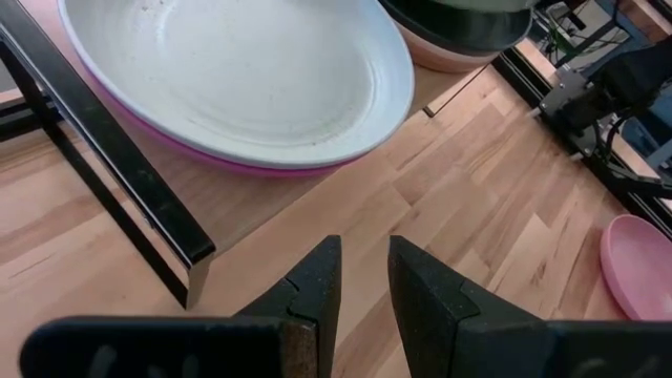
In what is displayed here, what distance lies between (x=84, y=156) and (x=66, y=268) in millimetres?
99

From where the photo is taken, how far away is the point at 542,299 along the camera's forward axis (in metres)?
0.44

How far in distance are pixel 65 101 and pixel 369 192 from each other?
308mm

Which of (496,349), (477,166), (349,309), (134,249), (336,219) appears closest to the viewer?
(496,349)

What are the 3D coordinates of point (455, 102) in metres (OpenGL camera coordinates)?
(0.188, 0.144, -0.544)

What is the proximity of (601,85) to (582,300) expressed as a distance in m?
0.34

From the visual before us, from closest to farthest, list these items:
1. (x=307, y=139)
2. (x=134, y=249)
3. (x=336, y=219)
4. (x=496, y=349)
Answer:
(x=496, y=349) < (x=307, y=139) < (x=134, y=249) < (x=336, y=219)

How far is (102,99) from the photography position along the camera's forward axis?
0.529ft

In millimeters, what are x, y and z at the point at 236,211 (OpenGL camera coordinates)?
(-54, -10, -181)

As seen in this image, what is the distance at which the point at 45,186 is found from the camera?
10.98 inches

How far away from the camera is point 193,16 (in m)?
0.21

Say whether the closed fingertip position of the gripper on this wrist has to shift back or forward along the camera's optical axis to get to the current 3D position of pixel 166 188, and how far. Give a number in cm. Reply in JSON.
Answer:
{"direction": "forward", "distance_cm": 3.1}

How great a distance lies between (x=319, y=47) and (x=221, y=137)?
0.11 m

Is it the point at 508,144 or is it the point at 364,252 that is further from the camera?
the point at 508,144

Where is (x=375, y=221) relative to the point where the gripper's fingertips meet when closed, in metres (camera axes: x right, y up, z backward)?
(0.033, -0.014, -0.283)

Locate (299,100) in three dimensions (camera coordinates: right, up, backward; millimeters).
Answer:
(-24, 58, -213)

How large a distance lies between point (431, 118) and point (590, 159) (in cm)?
33.5

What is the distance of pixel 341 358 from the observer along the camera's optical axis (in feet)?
1.03

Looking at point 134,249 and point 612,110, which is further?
point 612,110

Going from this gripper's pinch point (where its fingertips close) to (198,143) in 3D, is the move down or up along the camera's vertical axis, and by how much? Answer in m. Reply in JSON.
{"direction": "up", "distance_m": 0.041}

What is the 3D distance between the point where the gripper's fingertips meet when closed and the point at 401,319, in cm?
2.7

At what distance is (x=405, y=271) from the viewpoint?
8.3cm

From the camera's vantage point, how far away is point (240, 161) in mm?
162

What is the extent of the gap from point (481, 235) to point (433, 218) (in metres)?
0.08

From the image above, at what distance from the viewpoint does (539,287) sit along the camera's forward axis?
44.7 cm

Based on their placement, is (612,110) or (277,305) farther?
(612,110)

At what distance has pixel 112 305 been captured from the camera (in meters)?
0.27
